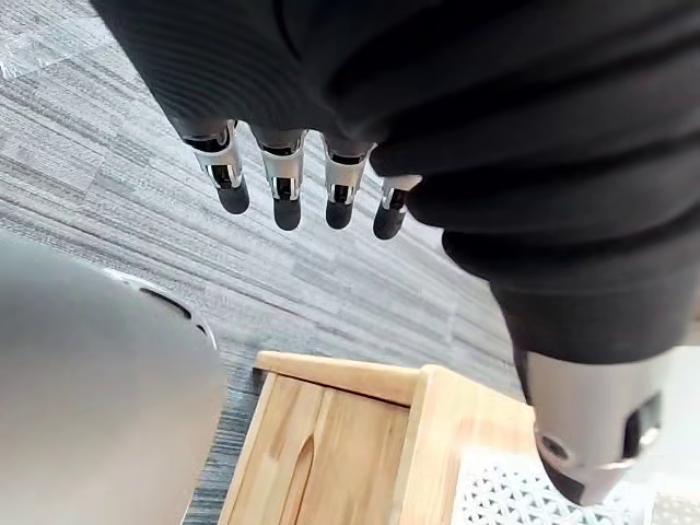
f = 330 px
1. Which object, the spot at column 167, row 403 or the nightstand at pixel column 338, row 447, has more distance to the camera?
nightstand at pixel column 338, row 447
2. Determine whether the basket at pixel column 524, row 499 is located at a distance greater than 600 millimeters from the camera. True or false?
false
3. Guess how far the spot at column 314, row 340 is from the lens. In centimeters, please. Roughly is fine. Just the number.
75
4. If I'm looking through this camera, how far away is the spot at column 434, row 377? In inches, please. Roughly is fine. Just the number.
13
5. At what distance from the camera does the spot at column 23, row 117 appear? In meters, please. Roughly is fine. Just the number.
0.52
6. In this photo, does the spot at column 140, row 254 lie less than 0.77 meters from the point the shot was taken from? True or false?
true
